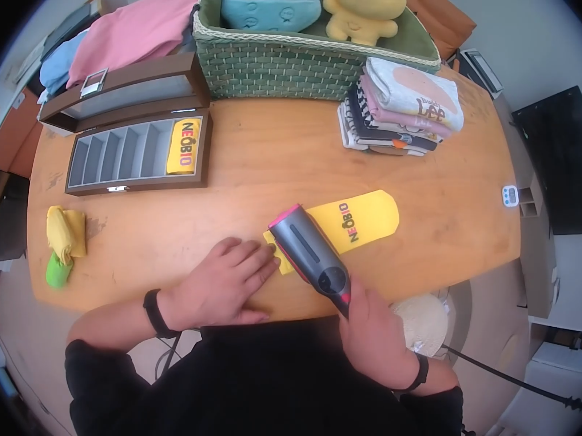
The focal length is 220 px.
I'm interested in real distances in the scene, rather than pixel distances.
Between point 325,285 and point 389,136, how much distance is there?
264 millimetres

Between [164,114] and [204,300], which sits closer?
[204,300]

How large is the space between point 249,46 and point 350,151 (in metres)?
0.251

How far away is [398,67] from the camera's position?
246 mm

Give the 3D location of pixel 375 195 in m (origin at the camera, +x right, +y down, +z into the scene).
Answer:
(0.151, -0.040, 0.378)

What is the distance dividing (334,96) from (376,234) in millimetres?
266

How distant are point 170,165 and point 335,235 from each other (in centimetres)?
28.7

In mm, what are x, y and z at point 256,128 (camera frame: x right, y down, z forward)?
(-62, -156, 365)

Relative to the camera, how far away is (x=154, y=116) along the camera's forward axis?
29.3 centimetres

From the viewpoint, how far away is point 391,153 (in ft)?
1.284

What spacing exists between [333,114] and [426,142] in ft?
0.608

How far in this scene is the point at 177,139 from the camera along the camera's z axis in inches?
11.79

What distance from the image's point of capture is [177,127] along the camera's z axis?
302mm

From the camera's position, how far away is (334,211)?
36.6cm

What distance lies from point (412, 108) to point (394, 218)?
0.676 feet

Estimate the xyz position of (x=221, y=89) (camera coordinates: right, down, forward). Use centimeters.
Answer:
(-12.3, -22.2, 32.7)

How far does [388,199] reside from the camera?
381 mm

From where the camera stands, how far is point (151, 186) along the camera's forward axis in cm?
30.4

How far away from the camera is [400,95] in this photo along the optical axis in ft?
0.753
